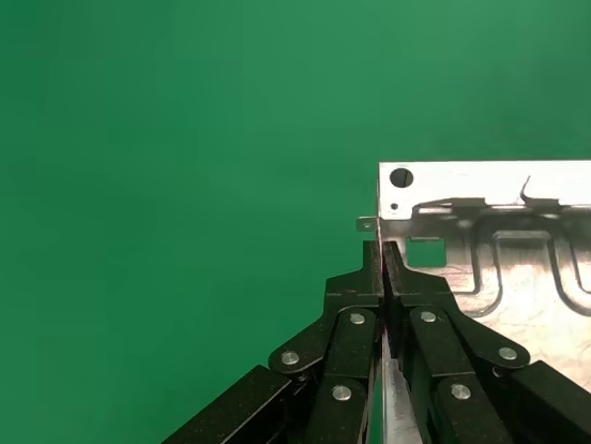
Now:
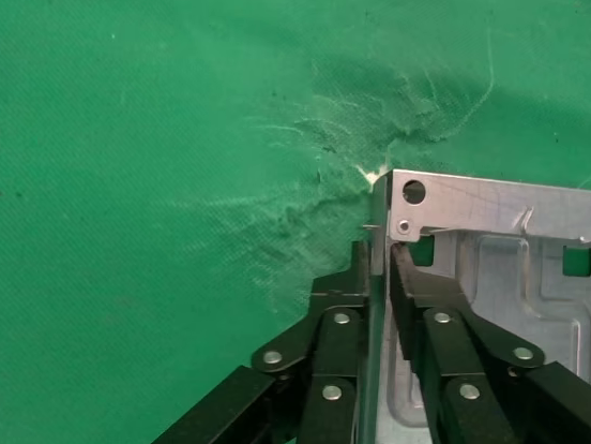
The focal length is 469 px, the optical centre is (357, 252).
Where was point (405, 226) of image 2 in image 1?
moved
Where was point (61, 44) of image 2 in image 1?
[270, 208]
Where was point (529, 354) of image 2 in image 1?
on the gripper
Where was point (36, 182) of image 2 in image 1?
[252, 300]
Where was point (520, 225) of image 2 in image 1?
moved
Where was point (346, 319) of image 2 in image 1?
on the gripper
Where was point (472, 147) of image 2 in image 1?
hidden
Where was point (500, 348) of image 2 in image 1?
on the gripper
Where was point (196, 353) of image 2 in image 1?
hidden
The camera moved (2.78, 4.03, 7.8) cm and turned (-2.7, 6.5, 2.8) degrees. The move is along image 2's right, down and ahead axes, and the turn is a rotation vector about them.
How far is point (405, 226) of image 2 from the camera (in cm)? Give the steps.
Same point in image 1: it moved, so can't triangulate
Depth ~ 15.3 cm
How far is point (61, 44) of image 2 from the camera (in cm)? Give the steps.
Same point in image 1: (270, 208)
Lens distortion: small
Corrected for the turn = (270, 208) rotated by (2.7, -6.5, -2.8) degrees = (210, 190)
Parallax in x = 210 - 61 = 149 px
Pixels from centre = 210 - 357 = -147 px
Depth = (focal length * move right - pixels from centre * move ahead) / parallax = (469 * 2.78 - (-147) * 7.8) / 149 = (1303.82 - (-1146.6)) / 149 = 2450.42 / 149 = 16.4 cm
